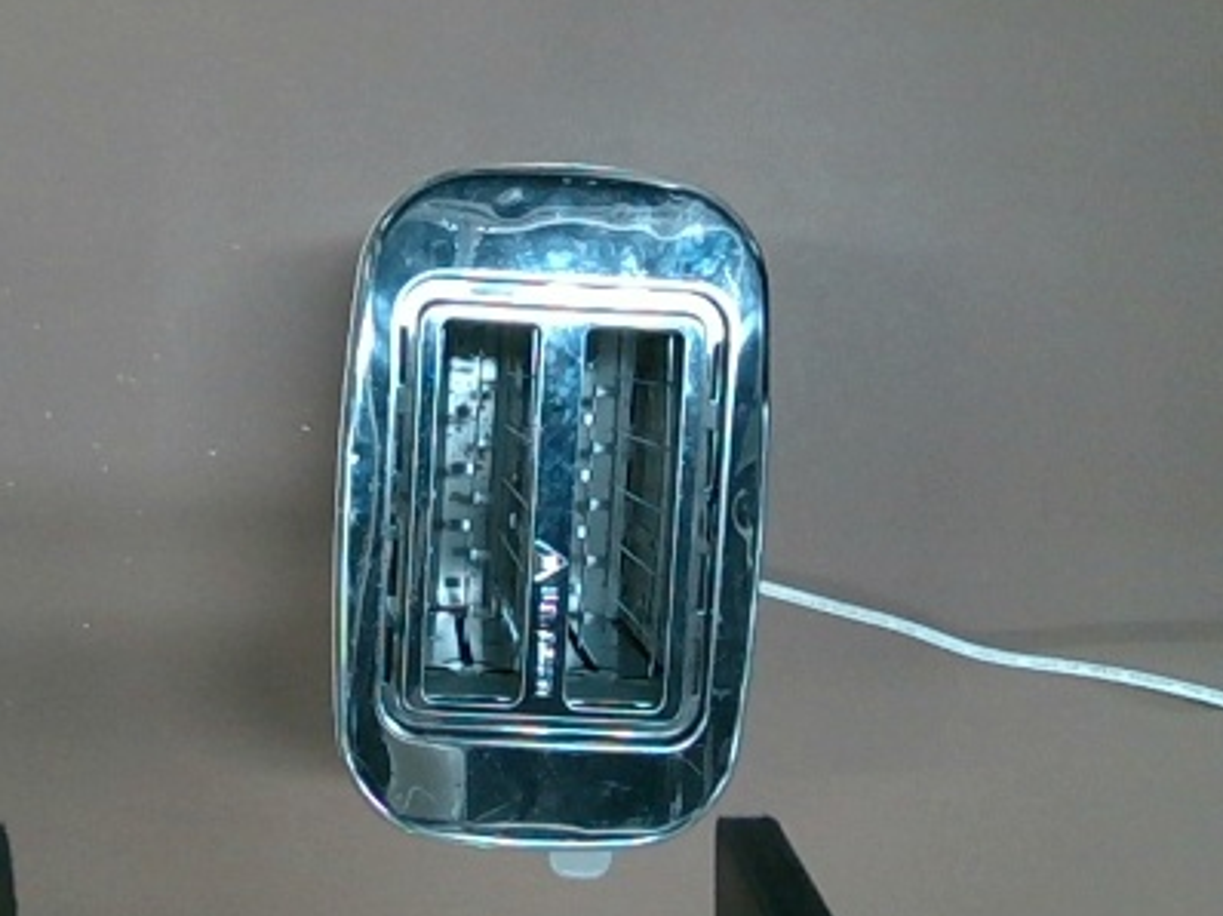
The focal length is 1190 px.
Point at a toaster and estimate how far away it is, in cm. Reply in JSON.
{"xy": [554, 514], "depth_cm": 43.3}
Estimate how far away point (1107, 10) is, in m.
0.609
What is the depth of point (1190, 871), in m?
0.630
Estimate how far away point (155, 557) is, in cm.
61.1
